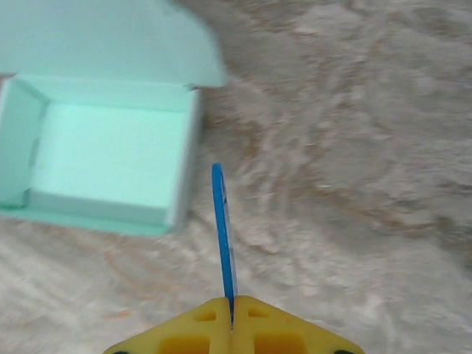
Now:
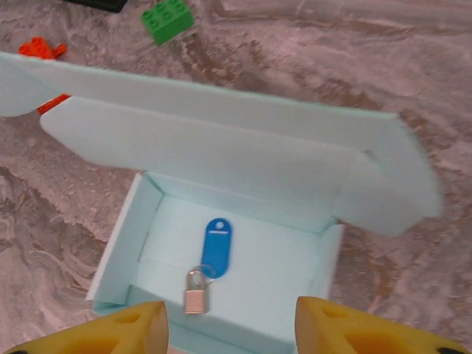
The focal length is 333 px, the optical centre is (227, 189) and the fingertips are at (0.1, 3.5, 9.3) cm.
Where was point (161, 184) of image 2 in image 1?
[42, 90]
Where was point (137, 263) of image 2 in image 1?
[30, 167]
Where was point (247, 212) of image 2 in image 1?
[123, 104]
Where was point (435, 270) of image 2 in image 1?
[295, 125]
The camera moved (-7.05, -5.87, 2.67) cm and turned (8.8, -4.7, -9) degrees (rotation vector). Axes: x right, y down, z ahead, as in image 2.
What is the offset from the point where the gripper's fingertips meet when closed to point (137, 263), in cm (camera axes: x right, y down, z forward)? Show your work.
Same point in image 1: (30, 167)
Lens distortion: small
Without the rotation = (30, 167) rotated by (-8.8, 4.7, 9) degrees = (68, 191)
Disparity in y = 191 − 263 = -72 px
Pixels from centre = 191 − 189 = 2 px
Depth = (focal length × move down − pixels from centre × move ahead) ÷ disparity = (333 × (-5.87) − 2 × 2.67) ÷ (-72) = (-1954.71 − 5.34) ÷ (-72) = -1960.05 ÷ (-72) = 27.2 cm
Right of the camera ≈ -7.5 cm
Down from the camera ≈ 6.1 cm
Offset = (right, down, depth) − fingertips = (-7.5, 6.1, 27.2) − (0.1, 3.5, 9.3) = (-7.6, 2.6, 17.9) cm
If I closed now, would that point be between the fingertips? no
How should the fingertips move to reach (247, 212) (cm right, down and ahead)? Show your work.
Same point in image 1: (123, 104)
Lens distortion: small
Without the rotation = (123, 104) rotated by (-8.8, 4.7, 9) degrees = (165, 146)
Disparity in x = 165 − 247 = -82 px
Pixels from centre = 165 − 227 = -62 px
Depth = (focal length × move right − pixels from centre × move ahead) ÷ disparity = (333 × (-7.05) − (-62) × 2.67) ÷ (-82) = (-2347.65 − (-165.54)) ÷ (-82) = -2182.11 ÷ (-82) = 26.6 cm
Right of the camera = (x − centre x) × depth ÷ focal length = (247 − 227) × 26.6 ÷ 333 = 1.6 cm
Down from the camera = (y − centre y) × depth ÷ focal length = (212 − 189) × 26.6 ÷ 333 = 1.8 cm
Offset = (right, down, depth) − fingertips = (1.6, 1.8, 26.6) − (0.1, 3.5, 9.3) = (1.5, -1.7, 17.3) cm
If I closed now, would that point be between the fingertips? no
